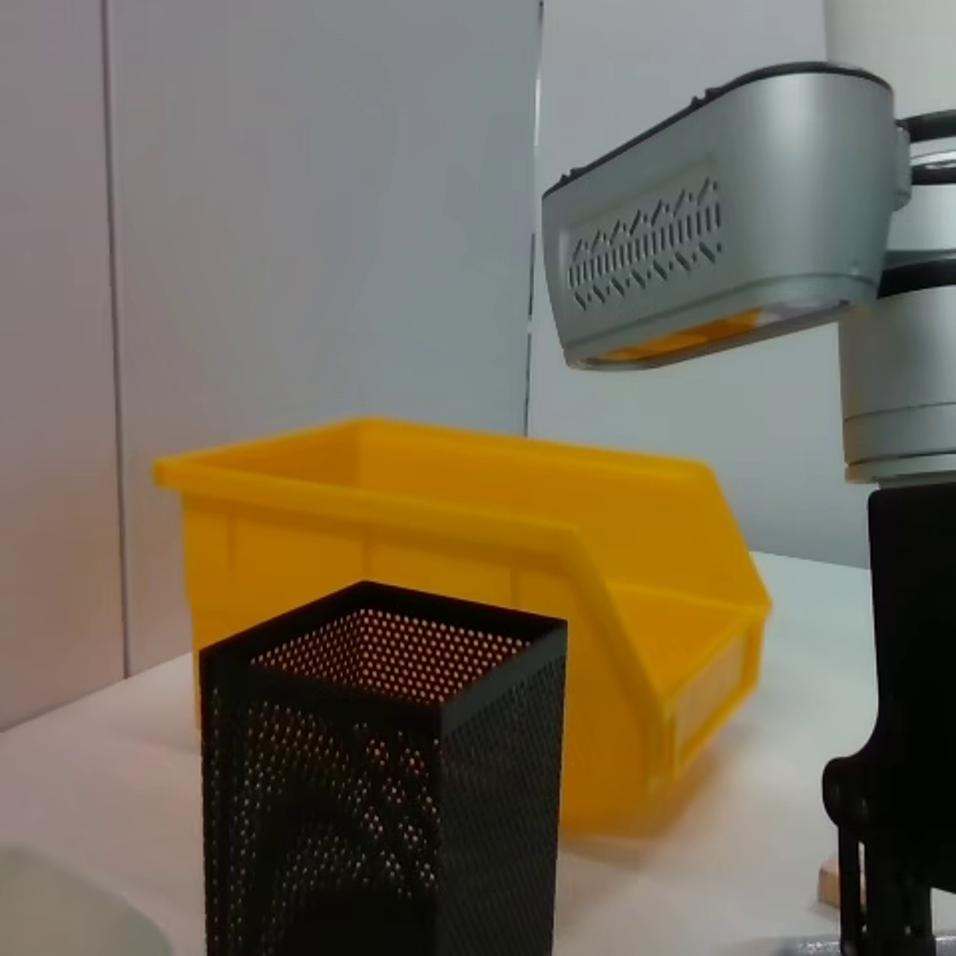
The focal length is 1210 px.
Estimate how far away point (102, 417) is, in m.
0.54
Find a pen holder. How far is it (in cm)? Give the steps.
Location: (377, 797)
Edges: (202, 769), (560, 769)
Size in the image = 560 - 202 = 358 px
Physical size ~ 9.6 cm
Distance from the camera = focal length * physical size / size in the image = 1210 * 9.6 / 358 = 32.4 cm
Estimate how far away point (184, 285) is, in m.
0.58
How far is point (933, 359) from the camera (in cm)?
24.6
